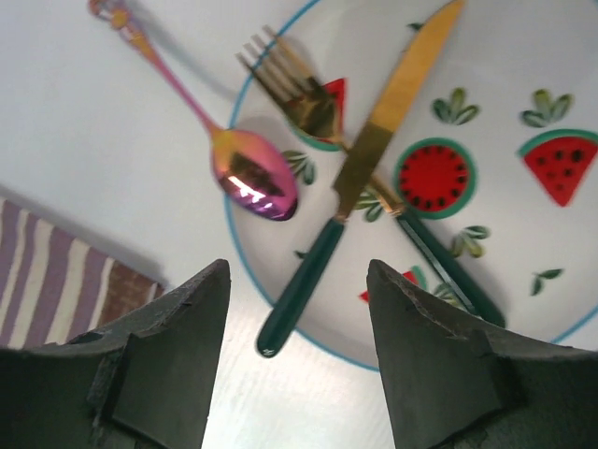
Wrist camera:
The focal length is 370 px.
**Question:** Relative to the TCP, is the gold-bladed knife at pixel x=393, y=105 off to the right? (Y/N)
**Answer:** Y

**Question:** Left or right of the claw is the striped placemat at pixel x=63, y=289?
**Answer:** left

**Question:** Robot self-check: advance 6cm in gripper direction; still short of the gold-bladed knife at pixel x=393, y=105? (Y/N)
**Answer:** Y

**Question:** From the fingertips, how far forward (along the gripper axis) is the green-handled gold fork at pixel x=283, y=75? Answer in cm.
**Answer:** 9.5cm

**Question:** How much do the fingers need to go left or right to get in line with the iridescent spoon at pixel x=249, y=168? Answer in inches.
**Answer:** left by 0.9in

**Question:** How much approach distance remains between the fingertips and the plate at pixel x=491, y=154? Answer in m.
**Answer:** 0.060m

